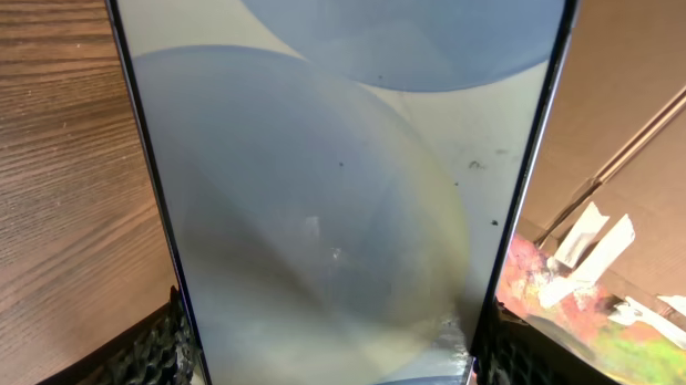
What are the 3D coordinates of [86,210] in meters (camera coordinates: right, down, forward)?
(-0.158, 0.011, 0.220)

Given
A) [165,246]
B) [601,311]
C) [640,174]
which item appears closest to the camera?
[165,246]

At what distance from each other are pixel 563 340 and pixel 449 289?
1162 millimetres

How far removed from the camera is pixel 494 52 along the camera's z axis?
56mm

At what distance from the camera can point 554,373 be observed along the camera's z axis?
63mm

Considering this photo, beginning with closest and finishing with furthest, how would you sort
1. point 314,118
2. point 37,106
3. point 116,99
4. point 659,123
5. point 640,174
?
point 314,118
point 37,106
point 116,99
point 659,123
point 640,174

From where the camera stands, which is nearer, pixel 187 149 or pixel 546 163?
pixel 187 149

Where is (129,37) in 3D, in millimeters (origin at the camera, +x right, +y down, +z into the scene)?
(-33, -24, 55)

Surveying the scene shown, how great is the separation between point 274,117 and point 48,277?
9.75 inches

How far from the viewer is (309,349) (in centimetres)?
9.1

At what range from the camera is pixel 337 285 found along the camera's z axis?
0.080m

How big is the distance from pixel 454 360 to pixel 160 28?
0.097 metres

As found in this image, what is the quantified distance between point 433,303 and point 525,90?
0.164 ft

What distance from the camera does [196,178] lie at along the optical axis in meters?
0.067

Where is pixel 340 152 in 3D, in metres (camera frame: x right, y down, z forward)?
(0.000, -0.007, 0.065)

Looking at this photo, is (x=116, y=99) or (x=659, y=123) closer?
(x=116, y=99)

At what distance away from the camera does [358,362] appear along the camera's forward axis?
9.3 cm

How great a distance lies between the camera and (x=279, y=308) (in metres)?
0.084

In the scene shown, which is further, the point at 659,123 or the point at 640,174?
the point at 640,174

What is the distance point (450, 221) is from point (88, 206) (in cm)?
23.1

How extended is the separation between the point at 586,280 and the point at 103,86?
106.0 cm

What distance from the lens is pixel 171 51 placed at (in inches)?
2.21

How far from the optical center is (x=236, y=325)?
0.284 feet
